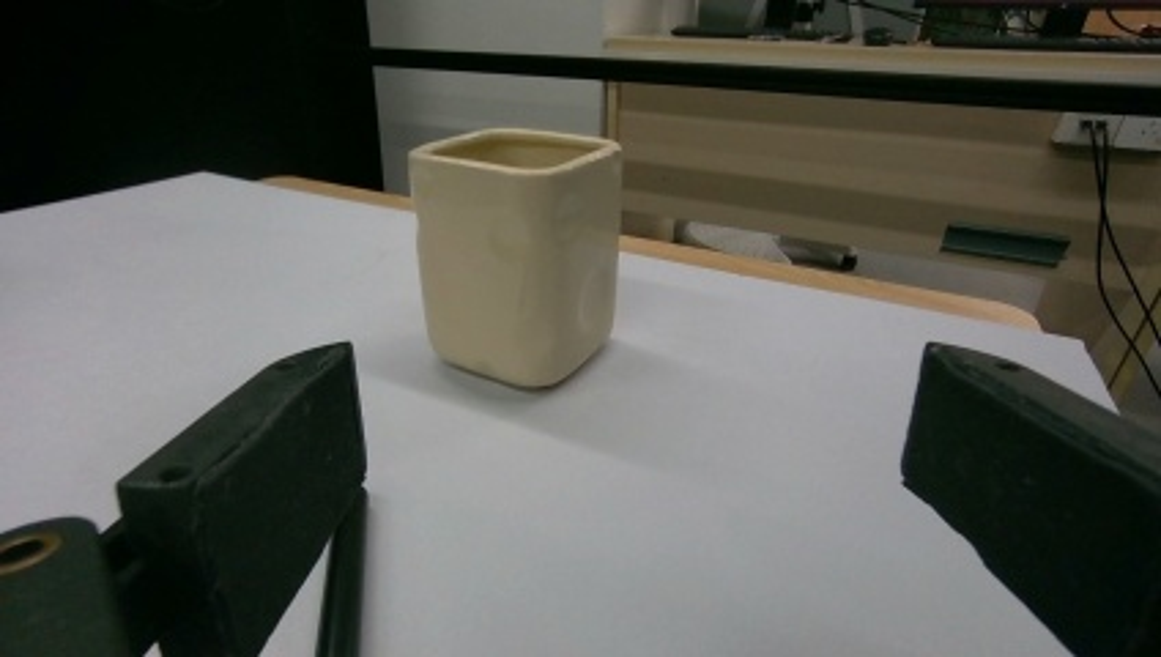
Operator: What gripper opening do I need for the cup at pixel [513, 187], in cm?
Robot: around 9.4 cm
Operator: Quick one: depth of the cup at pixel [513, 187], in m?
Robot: around 0.234 m
